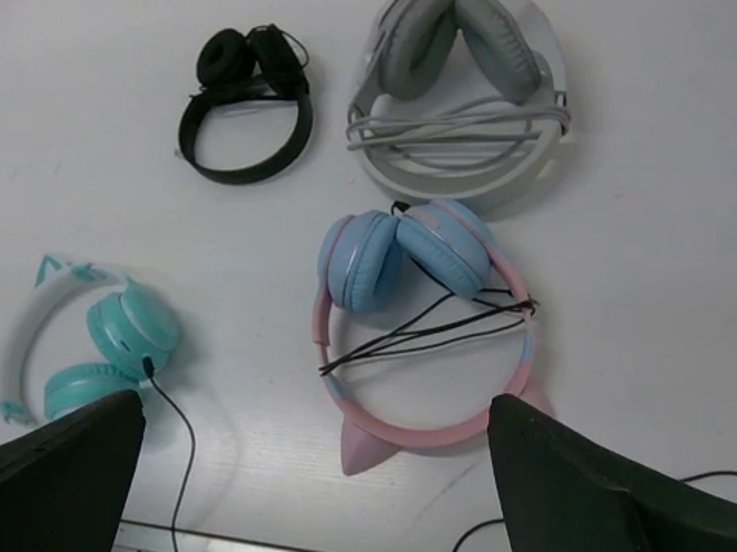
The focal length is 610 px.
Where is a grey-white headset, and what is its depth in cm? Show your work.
Location: (478, 151)
Endpoints: (359, 69), (565, 107)
Apparent size = √((565 - 359)² + (107 - 69)²) = 209 px
Physical size ≈ 18.0 cm
Depth = focal length · physical size / apparent size = 610 · 18.0 / 209 = 52.5 cm
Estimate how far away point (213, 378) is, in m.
0.56
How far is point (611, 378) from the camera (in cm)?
46.3
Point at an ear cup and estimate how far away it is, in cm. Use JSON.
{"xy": [420, 43], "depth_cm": 54.0}
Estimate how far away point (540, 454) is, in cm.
11.0
